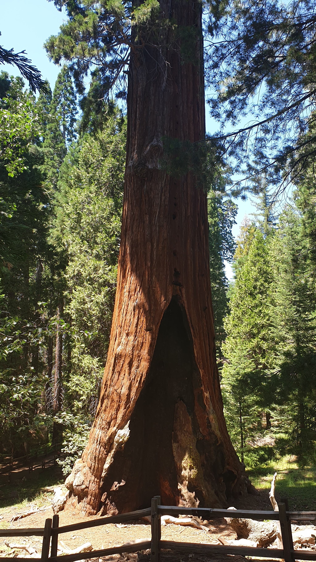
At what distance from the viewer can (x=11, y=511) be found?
8734mm

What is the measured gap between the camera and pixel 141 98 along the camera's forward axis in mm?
7234

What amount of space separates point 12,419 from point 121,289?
8.40 metres

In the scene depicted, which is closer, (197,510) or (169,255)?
(197,510)

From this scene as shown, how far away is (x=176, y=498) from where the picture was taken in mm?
5824

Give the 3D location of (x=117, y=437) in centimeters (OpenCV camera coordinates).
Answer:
(-62, 238, 585)

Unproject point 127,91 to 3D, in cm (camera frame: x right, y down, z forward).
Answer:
(-62, -385, 781)

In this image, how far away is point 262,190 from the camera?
6.50 metres

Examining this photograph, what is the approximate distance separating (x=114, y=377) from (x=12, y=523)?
3.01 m

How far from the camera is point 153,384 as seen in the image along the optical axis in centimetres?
646

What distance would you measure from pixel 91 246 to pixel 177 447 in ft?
30.8

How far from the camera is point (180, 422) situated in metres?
6.11

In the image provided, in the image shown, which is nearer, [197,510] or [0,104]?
[197,510]

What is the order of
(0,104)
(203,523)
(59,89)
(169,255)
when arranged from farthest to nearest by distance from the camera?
(59,89)
(0,104)
(169,255)
(203,523)

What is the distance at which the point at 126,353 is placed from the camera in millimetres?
6184

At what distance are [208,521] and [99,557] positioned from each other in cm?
196

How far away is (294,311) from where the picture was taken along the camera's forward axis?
15.4m

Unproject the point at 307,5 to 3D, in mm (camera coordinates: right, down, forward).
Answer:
(2183, -4031, 5613)

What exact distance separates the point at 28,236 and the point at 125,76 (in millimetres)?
7924

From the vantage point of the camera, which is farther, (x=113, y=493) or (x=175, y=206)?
(x=175, y=206)

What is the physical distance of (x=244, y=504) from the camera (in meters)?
6.22

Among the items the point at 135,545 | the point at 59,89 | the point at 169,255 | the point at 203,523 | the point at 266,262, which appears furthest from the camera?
the point at 59,89

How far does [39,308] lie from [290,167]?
11.4 metres
